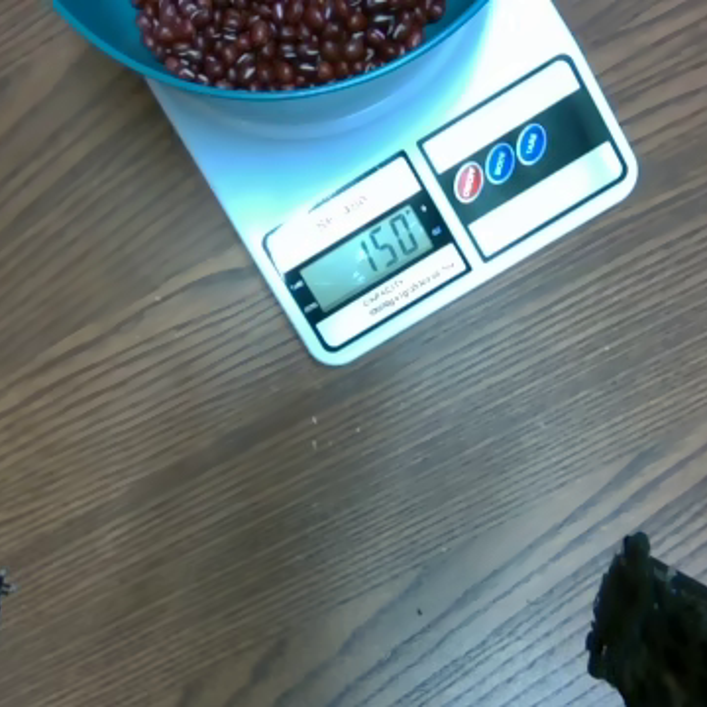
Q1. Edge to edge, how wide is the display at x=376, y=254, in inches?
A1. 0.8 in.

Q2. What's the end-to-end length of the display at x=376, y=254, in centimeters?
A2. 5.2 cm.

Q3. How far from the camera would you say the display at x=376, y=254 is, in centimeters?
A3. 26.0 cm.

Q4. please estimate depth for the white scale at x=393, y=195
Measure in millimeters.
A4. 255 mm.

